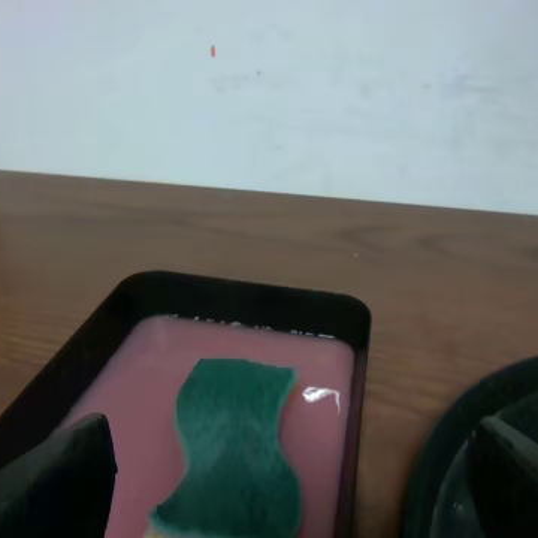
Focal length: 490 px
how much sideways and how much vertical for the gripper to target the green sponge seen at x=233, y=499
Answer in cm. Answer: left by 2.7 centimetres, down by 12.5 centimetres
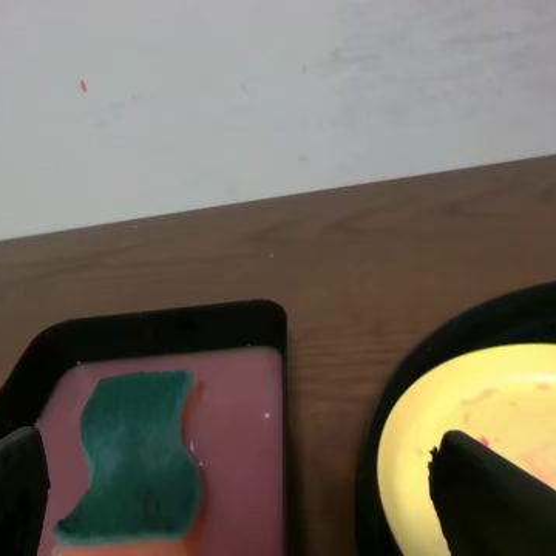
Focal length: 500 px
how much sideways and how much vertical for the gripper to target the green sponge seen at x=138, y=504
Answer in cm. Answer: left by 5.0 centimetres, down by 13.6 centimetres
